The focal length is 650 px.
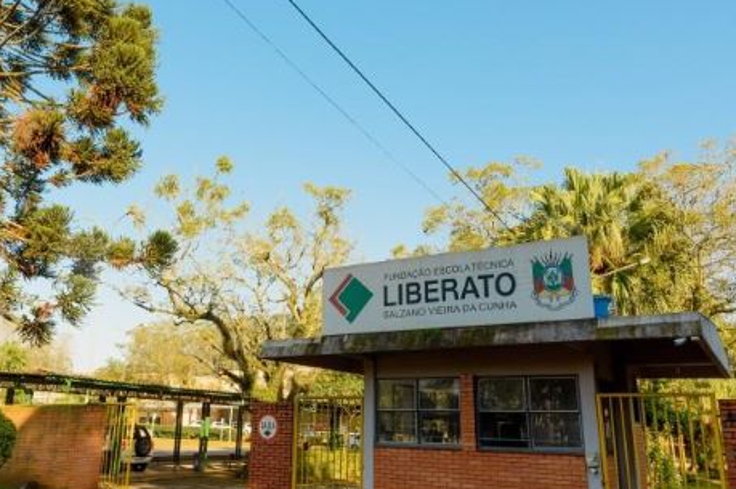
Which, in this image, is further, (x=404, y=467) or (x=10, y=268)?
(x=10, y=268)

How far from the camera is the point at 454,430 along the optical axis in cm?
1051

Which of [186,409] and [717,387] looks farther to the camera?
[186,409]

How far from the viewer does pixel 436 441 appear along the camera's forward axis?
34.8 ft

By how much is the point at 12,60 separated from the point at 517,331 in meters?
16.7

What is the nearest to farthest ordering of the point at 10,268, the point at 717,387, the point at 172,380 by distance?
the point at 10,268, the point at 717,387, the point at 172,380

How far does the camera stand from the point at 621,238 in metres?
20.0

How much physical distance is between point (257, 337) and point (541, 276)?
57.0ft

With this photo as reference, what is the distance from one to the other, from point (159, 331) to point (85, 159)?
36268 millimetres

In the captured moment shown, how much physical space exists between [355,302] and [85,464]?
8.06 m

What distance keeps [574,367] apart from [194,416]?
6780 centimetres

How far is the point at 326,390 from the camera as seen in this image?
120 feet

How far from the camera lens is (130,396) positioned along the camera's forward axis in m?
27.7

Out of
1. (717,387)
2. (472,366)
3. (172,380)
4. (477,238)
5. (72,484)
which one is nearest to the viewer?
(472,366)

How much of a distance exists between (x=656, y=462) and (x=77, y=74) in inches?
789

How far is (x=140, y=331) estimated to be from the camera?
56972mm

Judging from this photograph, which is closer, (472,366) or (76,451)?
(472,366)

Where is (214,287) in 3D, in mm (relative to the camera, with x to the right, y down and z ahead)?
(-5633, 1583, 23339)

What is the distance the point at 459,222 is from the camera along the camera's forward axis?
1212 inches

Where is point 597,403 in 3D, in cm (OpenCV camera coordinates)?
(328, 228, 958)

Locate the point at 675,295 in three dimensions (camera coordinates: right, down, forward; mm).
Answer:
(10309, 1712, 22449)

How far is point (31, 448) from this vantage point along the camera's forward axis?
15789 mm

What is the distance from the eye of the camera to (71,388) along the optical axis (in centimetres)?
2219
